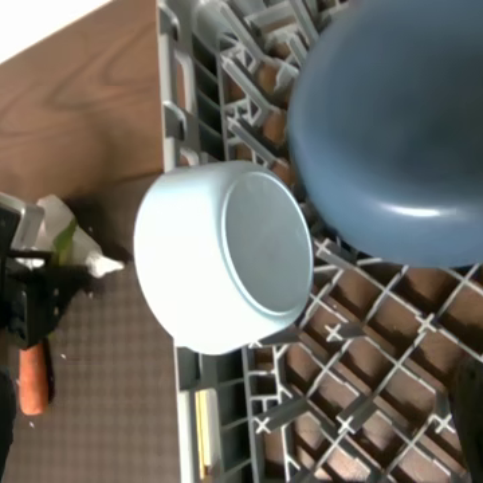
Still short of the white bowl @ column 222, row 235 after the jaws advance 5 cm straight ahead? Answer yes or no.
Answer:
yes
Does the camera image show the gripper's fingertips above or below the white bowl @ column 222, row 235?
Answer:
below
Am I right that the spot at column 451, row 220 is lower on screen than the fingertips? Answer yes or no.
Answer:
no
